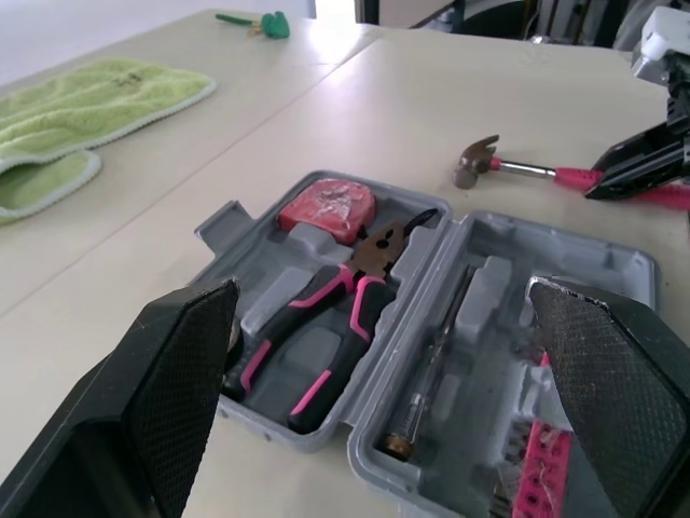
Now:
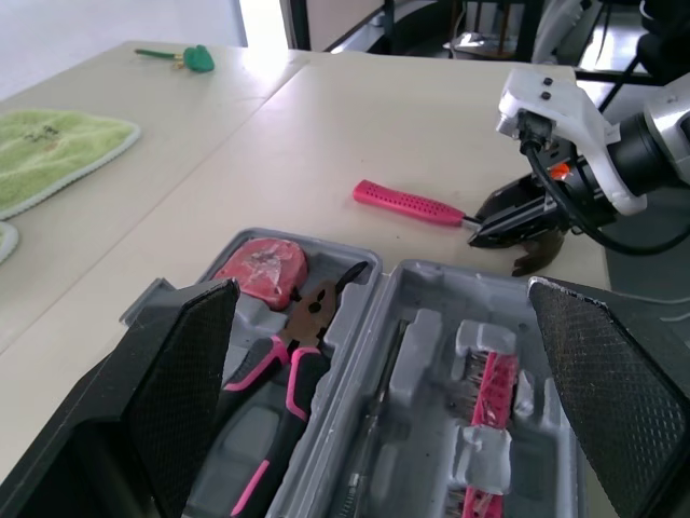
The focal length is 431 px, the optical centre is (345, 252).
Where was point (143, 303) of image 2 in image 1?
[218, 220]
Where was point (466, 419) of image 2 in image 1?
[534, 361]
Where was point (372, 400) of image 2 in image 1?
[437, 332]
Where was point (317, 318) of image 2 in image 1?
[384, 254]
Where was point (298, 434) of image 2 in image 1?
[360, 352]
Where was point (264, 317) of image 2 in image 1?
[330, 249]
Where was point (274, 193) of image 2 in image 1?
[343, 146]
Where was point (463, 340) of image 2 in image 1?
hidden
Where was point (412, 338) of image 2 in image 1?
[481, 280]
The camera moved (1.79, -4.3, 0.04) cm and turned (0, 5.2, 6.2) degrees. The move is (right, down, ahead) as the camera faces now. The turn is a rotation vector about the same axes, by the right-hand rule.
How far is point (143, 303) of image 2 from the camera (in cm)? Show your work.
In image 1: (218, 220)
Lens distortion: small
With the camera's turn undone = (218, 220) rotated by (0, -5.2, -6.2) degrees = (171, 235)
Parallax in y = 235 - 303 = -68 px
Pixels from centre = 235 - 252 = -17 px
Depth = (focal length * move down - pixels from centre * move ahead) / parallax = (431 * (-4.3) - (-17) * 0.04) / (-68) = (-1853.3 - (-0.68)) / (-68) = -1852.62 / (-68) = 27.2 cm
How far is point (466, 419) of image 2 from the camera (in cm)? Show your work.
In image 1: (534, 361)
Lens distortion: small
With the camera's turn undone = (534, 361) rotated by (0, -5.2, -6.2) degrees = (499, 339)
Parallax in y = 339 - 419 = -80 px
Pixels from centre = 339 - 252 = 87 px
Depth = (focal length * move down - pixels from centre * move ahead) / parallax = (431 * (-4.3) - 87 * 0.04) / (-80) = (-1853.3 - 3.48) / (-80) = -1856.78 / (-80) = 23.2 cm
